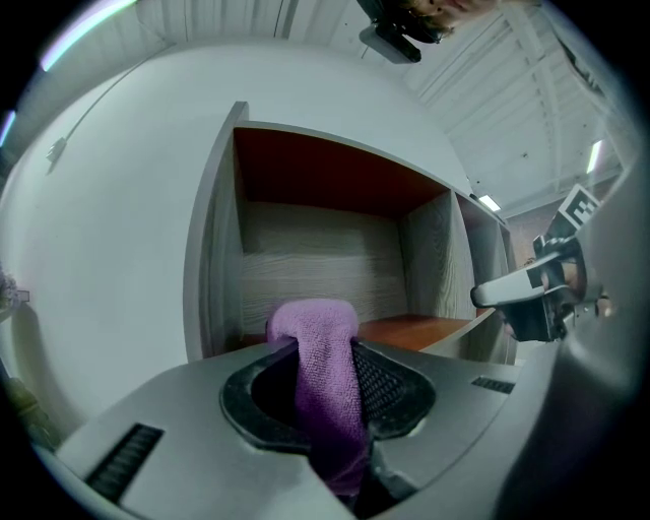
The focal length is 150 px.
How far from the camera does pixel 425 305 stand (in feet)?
0.812

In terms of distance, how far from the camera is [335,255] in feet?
0.835

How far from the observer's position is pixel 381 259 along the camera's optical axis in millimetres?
285

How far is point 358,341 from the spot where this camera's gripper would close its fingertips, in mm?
26

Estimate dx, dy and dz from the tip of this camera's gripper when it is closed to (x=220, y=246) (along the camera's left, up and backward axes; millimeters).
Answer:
(97, 65, -6)

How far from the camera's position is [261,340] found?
0.554 ft

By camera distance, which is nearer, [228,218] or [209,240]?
[209,240]

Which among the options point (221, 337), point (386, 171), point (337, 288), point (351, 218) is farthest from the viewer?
point (351, 218)

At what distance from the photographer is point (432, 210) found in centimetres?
23.2

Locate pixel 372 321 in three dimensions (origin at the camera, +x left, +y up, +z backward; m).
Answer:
(-0.083, -0.108, -0.251)

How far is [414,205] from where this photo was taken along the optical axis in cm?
25.4

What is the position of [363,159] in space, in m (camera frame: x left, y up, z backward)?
(-0.043, 0.113, -0.152)

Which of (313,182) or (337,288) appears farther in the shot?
(337,288)

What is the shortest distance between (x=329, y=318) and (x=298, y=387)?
0.166 ft

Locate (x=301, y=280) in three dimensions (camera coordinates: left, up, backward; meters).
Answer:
(0.036, -0.032, -0.229)

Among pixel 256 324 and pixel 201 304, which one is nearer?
pixel 201 304

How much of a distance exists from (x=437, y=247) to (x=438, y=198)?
84mm

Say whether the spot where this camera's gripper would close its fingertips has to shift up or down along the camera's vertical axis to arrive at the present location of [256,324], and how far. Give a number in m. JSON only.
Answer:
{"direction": "down", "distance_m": 0.038}

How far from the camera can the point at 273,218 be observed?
0.760 feet

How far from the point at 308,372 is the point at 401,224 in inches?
12.55

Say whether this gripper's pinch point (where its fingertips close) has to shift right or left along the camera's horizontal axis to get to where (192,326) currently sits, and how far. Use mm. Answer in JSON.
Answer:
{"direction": "left", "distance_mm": 86}

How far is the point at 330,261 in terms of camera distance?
0.818ft

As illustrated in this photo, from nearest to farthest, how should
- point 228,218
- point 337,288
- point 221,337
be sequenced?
point 221,337 → point 228,218 → point 337,288

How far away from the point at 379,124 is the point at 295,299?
1.937 ft

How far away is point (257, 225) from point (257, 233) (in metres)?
0.012

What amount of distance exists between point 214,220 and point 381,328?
0.239 meters

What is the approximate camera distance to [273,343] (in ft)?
0.260
